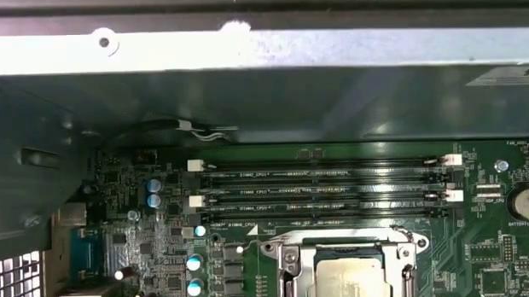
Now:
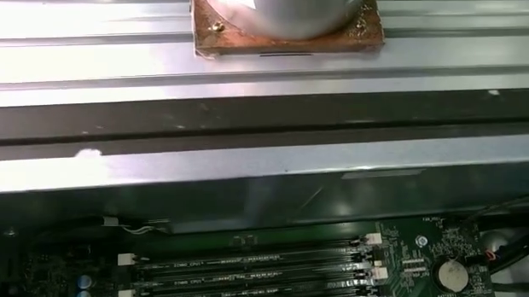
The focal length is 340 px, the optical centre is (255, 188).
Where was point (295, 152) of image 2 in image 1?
[483, 36]
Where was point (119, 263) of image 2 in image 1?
[189, 169]
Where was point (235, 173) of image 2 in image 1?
[409, 60]
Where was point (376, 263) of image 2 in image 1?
[449, 185]
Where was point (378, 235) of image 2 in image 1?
[458, 156]
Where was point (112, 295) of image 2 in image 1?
[179, 200]
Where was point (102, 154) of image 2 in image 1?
[251, 28]
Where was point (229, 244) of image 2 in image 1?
[296, 156]
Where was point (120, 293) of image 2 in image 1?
[191, 198]
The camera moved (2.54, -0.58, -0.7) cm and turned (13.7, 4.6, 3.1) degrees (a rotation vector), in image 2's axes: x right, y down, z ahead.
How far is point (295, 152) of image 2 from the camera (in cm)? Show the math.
Match in image 1: (483, 36)
Lens distortion: small
Corrected for the turn = (483, 36) rotated by (-13.7, -4.6, -3.1) degrees = (425, 120)
Shift in x = 425 - 295 = 130 px
Pixels from centre = 425 - 255 = 170 px
Depth = (focal length × move right - pixels from centre × move ahead) / shift = (340 × 2.54 - 170 × (-0.7)) / 130 = (863.6 - (-119)) / 130 = 982.6 / 130 = 7.6 cm
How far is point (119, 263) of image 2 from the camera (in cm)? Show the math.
Match in image 1: (189, 169)
Lens distortion: small
Corrected for the turn = (189, 169) rotated by (-13.7, -4.6, -3.1) degrees = (160, 256)
Shift in x = 160 - 119 = 41 px
Pixels from centre = 160 - 255 = -95 px
Depth = (focal length × move right - pixels from centre × move ahead) / shift = (340 × 2.54 - (-95) × (-0.7)) / 41 = (863.6 - 66.5) / 41 = 797.1 / 41 = 19.4 cm
